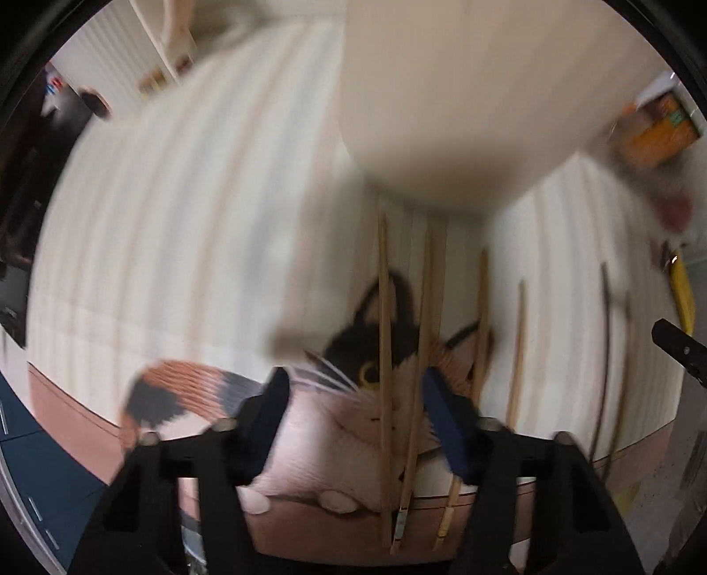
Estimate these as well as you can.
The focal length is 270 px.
Prompt: Estimate the true distance between the cat-print mat at x=308, y=442 and the blurred beige container at x=442, y=111.
Options: 42 cm | 19 cm
Response: 19 cm

Prompt: If you measured from the camera, would the cat-print mat at x=308, y=442 or the blurred beige container at x=442, y=111 be closer?
Options: the blurred beige container | the cat-print mat
Response: the blurred beige container

Prompt: Let me know the depth of the surface at x=137, y=321.
Options: 15 cm | 27 cm
Response: 15 cm

